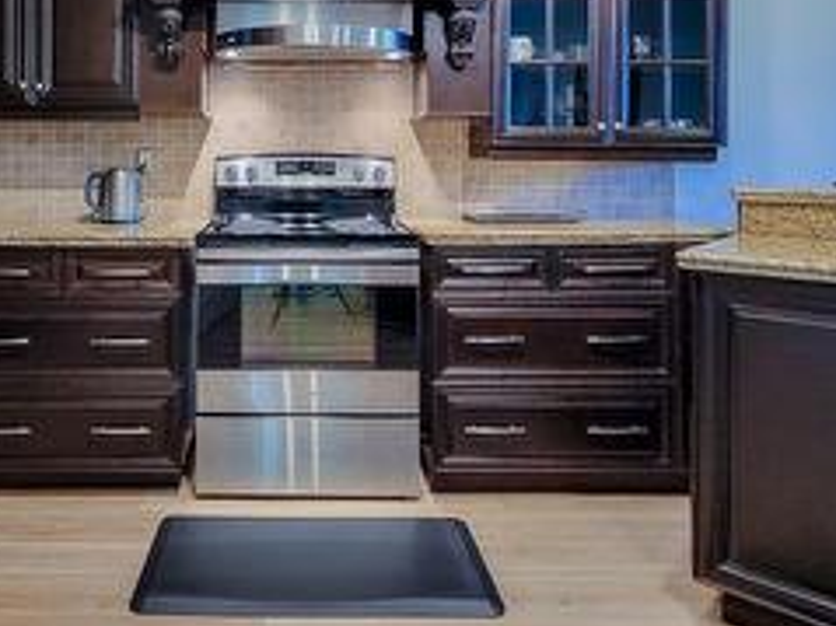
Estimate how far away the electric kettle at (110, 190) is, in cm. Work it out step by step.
Opposite edges: (83, 194), (144, 194)
True size ≈ 23.5 cm
Apparent size = 144 - 83 = 61 px
Focal length ≈ 930 px
Distance from the camera = focal length × true size / apparent size = 930 × 23.5 / 61 = 358.3 cm
